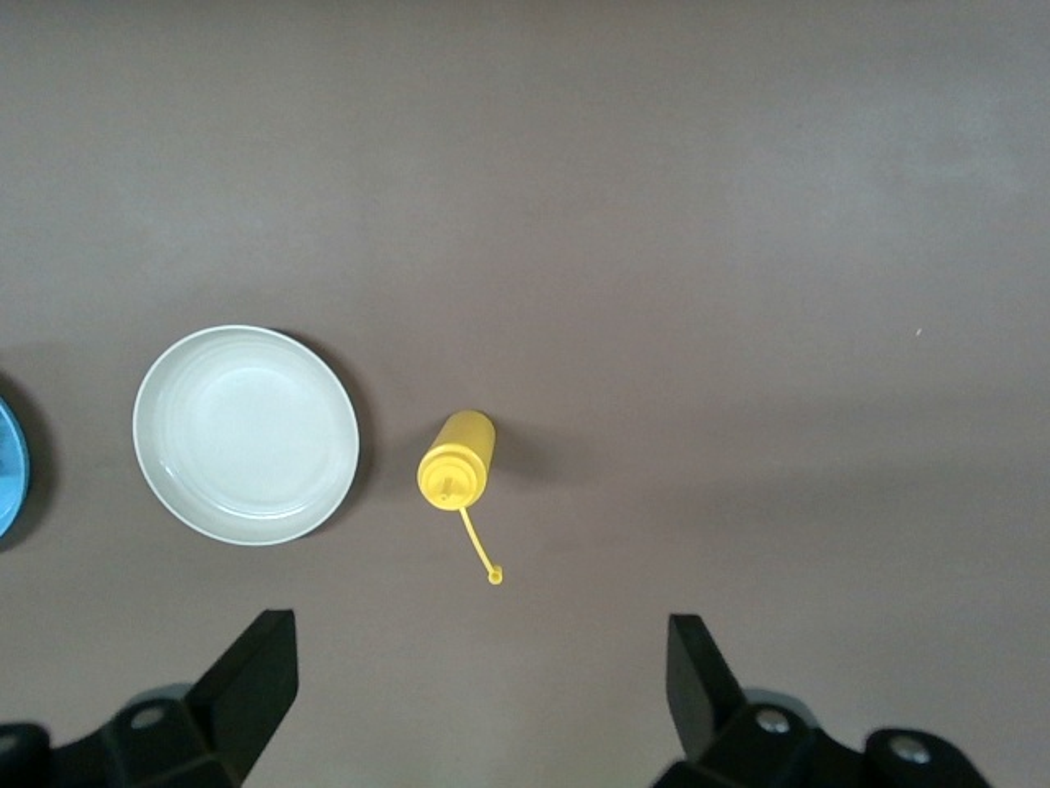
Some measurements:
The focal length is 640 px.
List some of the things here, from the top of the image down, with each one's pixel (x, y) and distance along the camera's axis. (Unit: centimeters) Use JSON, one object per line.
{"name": "white plate", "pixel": [243, 434], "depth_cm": 57.3}
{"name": "blue plate", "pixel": [13, 450], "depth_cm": 56.9}
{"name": "yellow squeeze bottle", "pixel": [453, 473], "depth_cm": 42.9}

